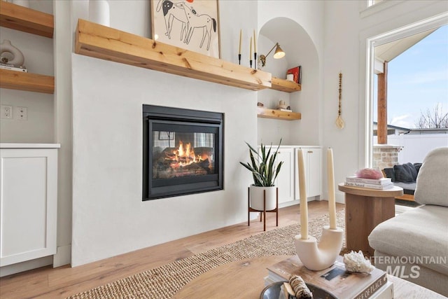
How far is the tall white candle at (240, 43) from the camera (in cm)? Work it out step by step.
Edges: (241, 29), (239, 54)
True span ≈ 27.5 cm
Span in pixels = √((241 − 239)² + (54 − 29)²) = 25 px
Focal length ≈ 230 px
Distance = focal length × true span ÷ span in pixels = 230 × 27.5 ÷ 25 = 253.0 cm
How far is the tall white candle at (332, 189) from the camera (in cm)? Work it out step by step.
Edges: (330, 148), (332, 229)
True span ≈ 25.9 cm
Span in pixels = √((332 − 330)² + (229 − 148)²) = 81 px
Distance = focal length × true span ÷ span in pixels = 230 × 25.9 ÷ 81 = 73.5 cm
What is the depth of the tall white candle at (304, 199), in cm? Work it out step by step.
Edges: (301, 149), (304, 239)
True span ≈ 25.8 cm
Span in pixels = √((304 − 301)² + (239 − 149)²) = 90 px
Distance = focal length × true span ÷ span in pixels = 230 × 25.8 ÷ 90 = 65.9 cm
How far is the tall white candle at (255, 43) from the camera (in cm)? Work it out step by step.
Edges: (254, 29), (255, 53)
True span ≈ 26.4 cm
Span in pixels = √((255 − 254)² + (53 − 29)²) = 24 px
Distance = focal length × true span ÷ span in pixels = 230 × 26.4 ÷ 24 = 253.0 cm
